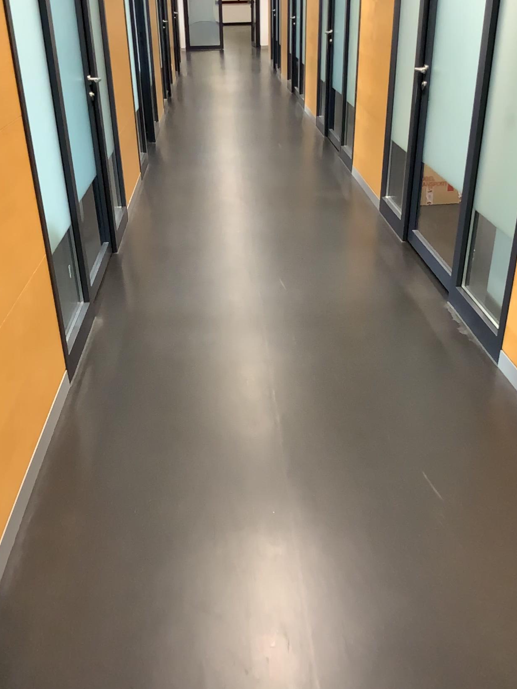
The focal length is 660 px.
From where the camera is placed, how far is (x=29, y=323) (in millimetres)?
2202

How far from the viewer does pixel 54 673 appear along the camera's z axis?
5.27 ft

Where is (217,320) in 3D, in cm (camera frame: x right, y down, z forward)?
(-20, -12, 326)

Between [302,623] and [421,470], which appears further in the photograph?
[421,470]

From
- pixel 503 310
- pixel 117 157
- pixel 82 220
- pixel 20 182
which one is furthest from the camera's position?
pixel 117 157

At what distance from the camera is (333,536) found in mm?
1980

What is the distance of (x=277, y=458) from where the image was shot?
7.58ft

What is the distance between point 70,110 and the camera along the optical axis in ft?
9.36

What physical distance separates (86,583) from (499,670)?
1074 mm

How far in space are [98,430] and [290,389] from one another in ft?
2.52

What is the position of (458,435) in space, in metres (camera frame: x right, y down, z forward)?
(0.72, 0.33, 2.41)

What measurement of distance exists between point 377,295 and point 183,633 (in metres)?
2.19

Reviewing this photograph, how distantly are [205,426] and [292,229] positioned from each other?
224 cm

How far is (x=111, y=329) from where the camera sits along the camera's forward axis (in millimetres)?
3175

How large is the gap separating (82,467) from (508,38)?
2.29m

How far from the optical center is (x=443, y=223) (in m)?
4.45

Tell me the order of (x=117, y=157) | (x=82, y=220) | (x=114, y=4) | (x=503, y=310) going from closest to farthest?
(x=503, y=310), (x=82, y=220), (x=114, y=4), (x=117, y=157)

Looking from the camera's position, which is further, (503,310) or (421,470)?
(503,310)

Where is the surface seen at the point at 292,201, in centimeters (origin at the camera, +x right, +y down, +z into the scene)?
(26, -107, 491)

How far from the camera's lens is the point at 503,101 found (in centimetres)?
270

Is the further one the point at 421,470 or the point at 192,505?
the point at 421,470

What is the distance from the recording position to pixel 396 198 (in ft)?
15.2

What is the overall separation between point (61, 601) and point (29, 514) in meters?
0.37
